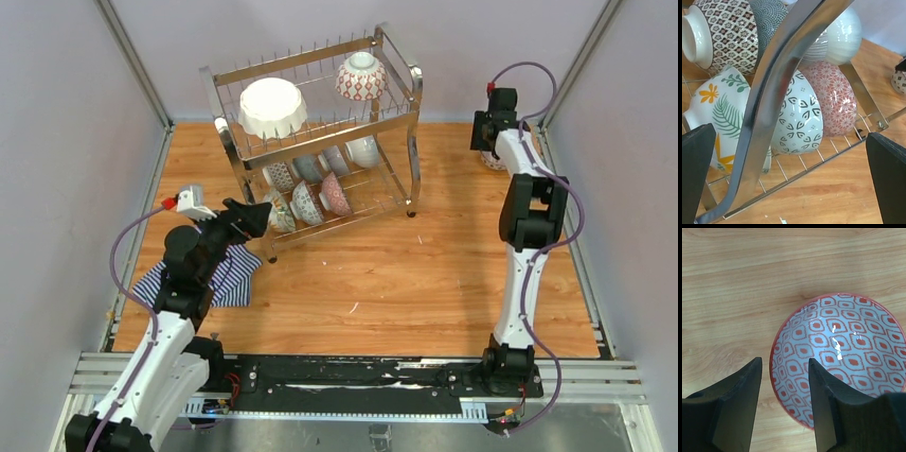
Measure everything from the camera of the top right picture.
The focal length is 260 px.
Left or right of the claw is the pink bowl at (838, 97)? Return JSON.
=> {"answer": "right"}
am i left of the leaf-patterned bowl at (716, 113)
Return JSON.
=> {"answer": false}
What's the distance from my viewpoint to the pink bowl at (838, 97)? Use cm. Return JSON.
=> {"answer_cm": 33.6}
